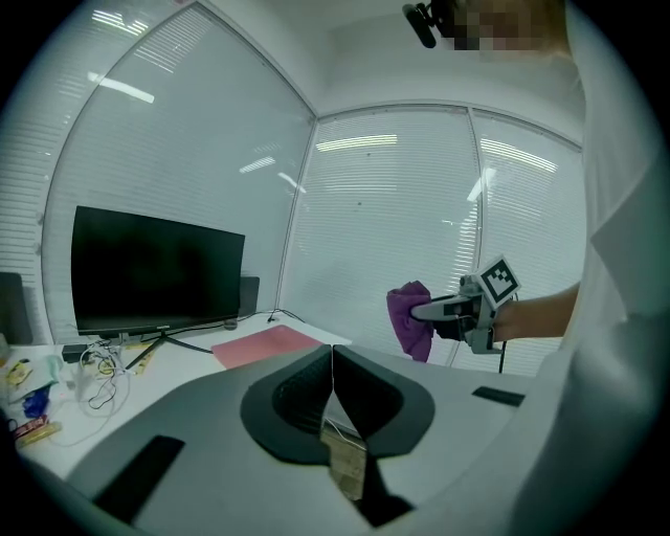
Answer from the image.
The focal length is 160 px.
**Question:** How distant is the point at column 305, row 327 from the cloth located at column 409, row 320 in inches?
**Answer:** 30.6

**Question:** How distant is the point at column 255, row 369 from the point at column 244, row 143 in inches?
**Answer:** 40.4

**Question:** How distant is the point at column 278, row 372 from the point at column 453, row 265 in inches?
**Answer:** 34.7

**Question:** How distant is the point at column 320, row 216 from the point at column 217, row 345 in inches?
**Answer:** 36.5

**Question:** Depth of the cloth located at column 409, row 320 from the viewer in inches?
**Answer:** 10.5

